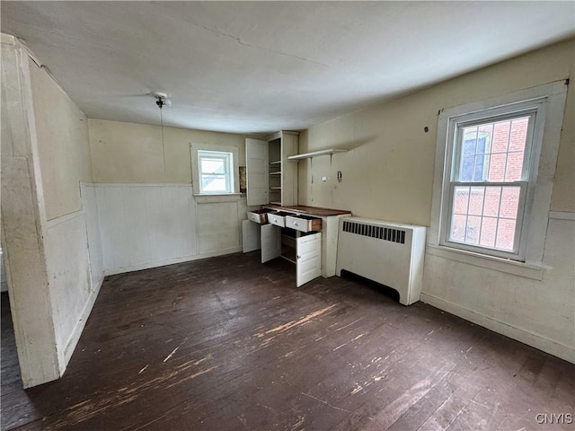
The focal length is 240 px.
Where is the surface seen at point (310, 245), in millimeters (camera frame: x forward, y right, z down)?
(3186, 310, 408)

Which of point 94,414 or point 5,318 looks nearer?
point 94,414

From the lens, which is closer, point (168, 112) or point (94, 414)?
point (94, 414)

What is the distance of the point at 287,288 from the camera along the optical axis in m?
3.07

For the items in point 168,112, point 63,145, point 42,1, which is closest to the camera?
point 42,1

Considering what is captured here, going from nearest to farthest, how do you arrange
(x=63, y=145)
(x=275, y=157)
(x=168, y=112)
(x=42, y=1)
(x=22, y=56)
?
(x=42, y=1)
(x=22, y=56)
(x=63, y=145)
(x=168, y=112)
(x=275, y=157)

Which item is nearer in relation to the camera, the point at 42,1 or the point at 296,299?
the point at 42,1

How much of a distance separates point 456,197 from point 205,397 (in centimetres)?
276

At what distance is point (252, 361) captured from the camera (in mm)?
1807

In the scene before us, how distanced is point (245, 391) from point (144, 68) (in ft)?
8.47

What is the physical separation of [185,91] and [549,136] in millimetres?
3175

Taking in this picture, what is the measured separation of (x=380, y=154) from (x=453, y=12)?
173cm

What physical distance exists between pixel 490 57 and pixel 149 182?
4.36 m

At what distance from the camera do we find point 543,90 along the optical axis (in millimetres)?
1785

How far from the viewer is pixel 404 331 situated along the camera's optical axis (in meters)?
2.14

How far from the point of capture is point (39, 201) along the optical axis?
5.11ft

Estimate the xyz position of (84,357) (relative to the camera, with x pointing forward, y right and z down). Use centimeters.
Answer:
(186, -161, 113)

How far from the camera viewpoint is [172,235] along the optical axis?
4066 millimetres

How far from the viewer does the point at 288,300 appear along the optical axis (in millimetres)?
2756

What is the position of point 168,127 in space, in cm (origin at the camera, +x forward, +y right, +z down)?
(387, -196, -145)

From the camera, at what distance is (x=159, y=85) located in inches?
90.3

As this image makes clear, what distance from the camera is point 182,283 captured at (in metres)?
3.29

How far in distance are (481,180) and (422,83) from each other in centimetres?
111
